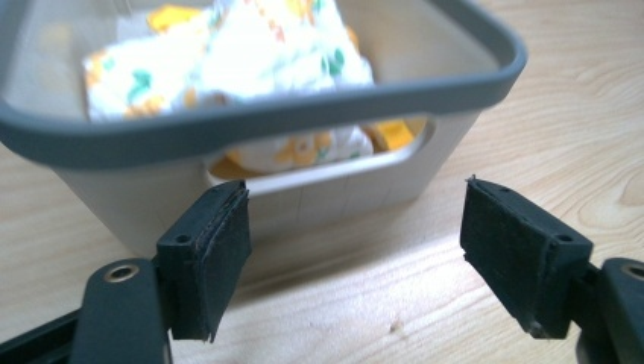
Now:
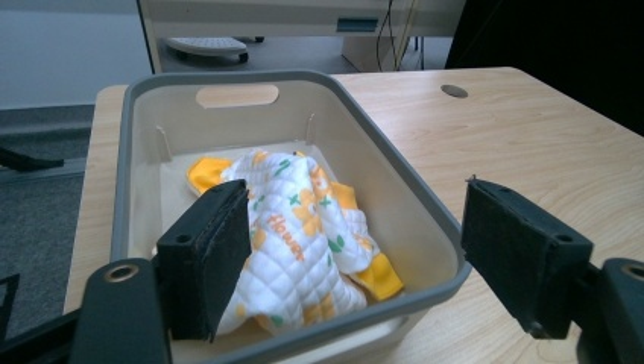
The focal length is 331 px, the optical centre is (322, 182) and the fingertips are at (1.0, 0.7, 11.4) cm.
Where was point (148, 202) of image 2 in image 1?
[97, 50]
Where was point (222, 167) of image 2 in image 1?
[192, 13]
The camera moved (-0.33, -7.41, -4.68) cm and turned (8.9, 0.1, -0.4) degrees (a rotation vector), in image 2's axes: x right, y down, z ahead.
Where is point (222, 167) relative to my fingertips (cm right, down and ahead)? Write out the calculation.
In image 1: (192, 13)
Lens distortion: small
Without the rotation = (192, 13) rotated by (-8.9, -0.1, 0.4) degrees = (200, 73)
Disparity in y = 73 − 167 = -94 px
Pixels from centre = 73 − 182 = -109 px
Depth = (focal length × move down − pixels from centre × move ahead) / disparity = (331 × (-7.41) − (-109) × (-4.68)) / (-94) = (-2452.71 − 510.12) / (-94) = -2962.83 / (-94) = 31.5 cm
Right of the camera = (x − centre x) × depth / focal length = (222 − 322) × 31.5 / 331 = -9.5 cm
Down from the camera = (y − centre y) × depth / focal length = (167 − 182) × 31.5 / 331 = -1.4 cm
From the fingertips = (right, down, depth) − fingertips = (-9.5, -1.4, 31.5) − (1.0, 0.7, 11.4) = (-10.5, -2.1, 20.1) cm
If I closed now, would that point be between the fingertips? no
